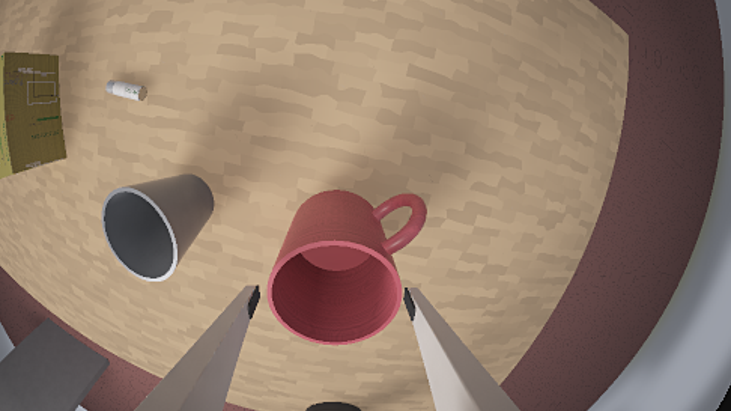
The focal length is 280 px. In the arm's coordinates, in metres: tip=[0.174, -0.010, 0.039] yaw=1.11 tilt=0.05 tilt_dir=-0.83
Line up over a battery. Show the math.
Battery: pixel (127, 89)
Going straight down, the gripper lands at: (335, 220)
Offset right in the image ~ -0.200 m
Offset up in the image ~ 0.123 m
Image right, in the arm's axes = (cos(yaw), sin(yaw)) = (cos(1.11), sin(1.11)) = (0.445, 0.896)
Image up, in the arm's axes = (-sin(yaw), cos(yaw)) = (-0.896, 0.445)
Move = offset right * image right + offset up * image up = -0.200 * (0.445, 0.896) + 0.123 * (-0.896, 0.445) = (-0.199, -0.124) m
Target = tip + move = (0.174, -0.010) + (-0.199, -0.124) = (-0.025, -0.134) m
Distance to move = sqrt((-0.199)**2 + (-0.124)**2) = 0.234 m
Already lined up (within 0.02 m)? 0.234 >= 0.02, so no
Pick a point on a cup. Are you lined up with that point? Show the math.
Cup: pixel (148, 231)
Going straight down, the gripper lands at: (335, 220)
Offset right in the image ~ -0.163 m
Offset up in the image ~ -0.003 m
Image right, in the arm's axes = (cos(yaw), sin(yaw)) = (cos(1.11), sin(1.11)) = (0.445, 0.896)
Image up, in the arm's axes = (-sin(yaw), cos(yaw)) = (-0.896, 0.445)
Move = offset right * image right + offset up * image up = -0.163 * (0.445, 0.896) + (-0.003) * (-0.896, 0.445) = (-0.070, -0.147) m
Target = tip + move = (0.174, -0.010) + (-0.070, -0.147) = (0.104, -0.157) m
Distance to move = sqrt((-0.070)**2 + (-0.147)**2) = 0.163 m
Lined up (within 0.02 m)? 0.163 >= 0.02, so no
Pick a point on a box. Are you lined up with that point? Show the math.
Box: pixel (36, 113)
Going straight down, the gripper lands at: (335, 220)
Offset right in the image ~ -0.345 m
Offset up in the image ~ 0.118 m
Image right, in the arm's axes = (cos(yaw), sin(yaw)) = (cos(1.11), sin(1.11)) = (0.445, 0.896)
Image up, in the arm's axes = (-sin(yaw), cos(yaw)) = (-0.896, 0.445)
Move = offset right * image right + offset up * image up = -0.345 * (0.445, 0.896) + 0.118 * (-0.896, 0.445) = (-0.259, -0.257) m
Target = tip + move = (0.174, -0.010) + (-0.259, -0.257) = (-0.085, -0.267) m
Distance to move = sqrt((-0.259)**2 + (-0.257)**2) = 0.365 m
Lined up (within 0.02 m)? 0.365 >= 0.02, so no
